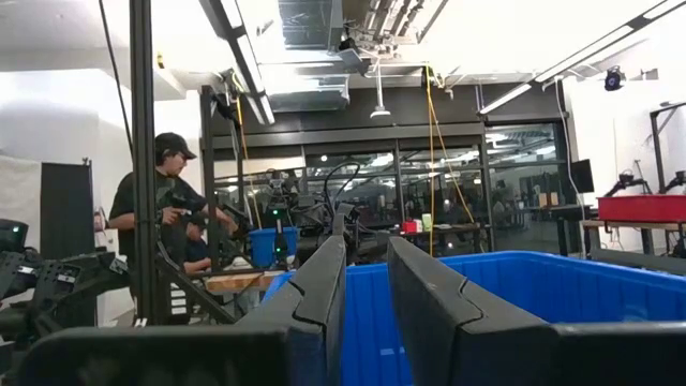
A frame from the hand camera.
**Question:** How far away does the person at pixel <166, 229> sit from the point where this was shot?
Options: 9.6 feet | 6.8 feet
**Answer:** 6.8 feet

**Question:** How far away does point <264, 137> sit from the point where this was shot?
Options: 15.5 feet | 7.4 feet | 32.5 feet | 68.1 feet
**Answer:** 15.5 feet

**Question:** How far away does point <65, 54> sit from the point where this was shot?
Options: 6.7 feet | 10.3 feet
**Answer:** 10.3 feet

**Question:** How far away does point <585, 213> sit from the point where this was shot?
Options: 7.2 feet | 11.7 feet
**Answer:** 11.7 feet

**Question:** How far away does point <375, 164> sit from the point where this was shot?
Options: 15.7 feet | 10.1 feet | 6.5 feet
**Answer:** 15.7 feet

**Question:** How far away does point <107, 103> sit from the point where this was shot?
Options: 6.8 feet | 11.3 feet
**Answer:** 11.3 feet

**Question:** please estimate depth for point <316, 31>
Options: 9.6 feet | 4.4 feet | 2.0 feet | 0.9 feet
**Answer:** 9.6 feet

